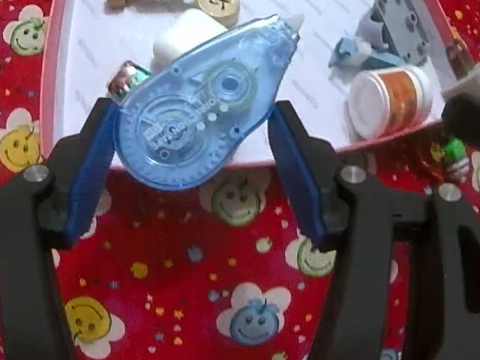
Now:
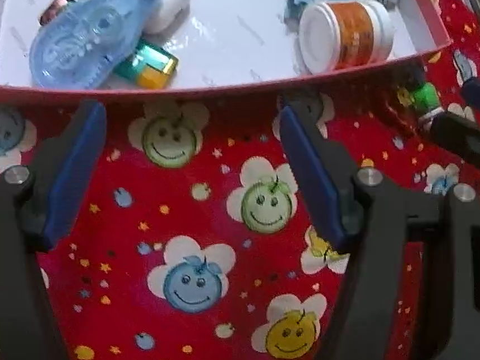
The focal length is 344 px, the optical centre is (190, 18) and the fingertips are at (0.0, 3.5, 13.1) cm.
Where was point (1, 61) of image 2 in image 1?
[68, 125]
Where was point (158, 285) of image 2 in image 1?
[225, 325]
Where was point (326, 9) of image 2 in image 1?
[377, 79]
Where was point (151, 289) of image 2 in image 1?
[219, 329]
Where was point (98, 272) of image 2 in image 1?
[172, 318]
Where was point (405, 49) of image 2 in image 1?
[439, 106]
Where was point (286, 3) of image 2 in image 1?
[333, 55]
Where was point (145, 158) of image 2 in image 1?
[215, 219]
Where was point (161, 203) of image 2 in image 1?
[229, 257]
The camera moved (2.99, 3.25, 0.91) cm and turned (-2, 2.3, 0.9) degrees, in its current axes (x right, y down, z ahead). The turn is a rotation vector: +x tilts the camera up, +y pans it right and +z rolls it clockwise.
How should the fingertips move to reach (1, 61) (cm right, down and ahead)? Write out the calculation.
Same point in image 1: (68, 125)
Lens distortion: too large to triangulate
Estimated depth ≈ 17.0 cm
Right of the camera ≈ -10.5 cm
Down from the camera ≈ 2.4 cm
From the fingertips = (right, down, depth) - fingertips = (-10.5, 2.4, 17.0) - (0.0, 3.5, 13.1) = (-10.5, -1.1, 3.9) cm
If I closed now, would that point be between the fingertips? no
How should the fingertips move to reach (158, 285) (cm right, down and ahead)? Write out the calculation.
Same point in image 1: (225, 325)
Lens distortion: too large to triangulate
Estimated depth ≈ 12.1 cm
Right of the camera ≈ -1.4 cm
Down from the camera ≈ 12.1 cm
From the fingertips = (right, down, depth) - fingertips = (-1.4, 12.1, 12.1) - (0.0, 3.5, 13.1) = (-1.4, 8.6, -1.0) cm
If I closed now, would that point be between the fingertips? no
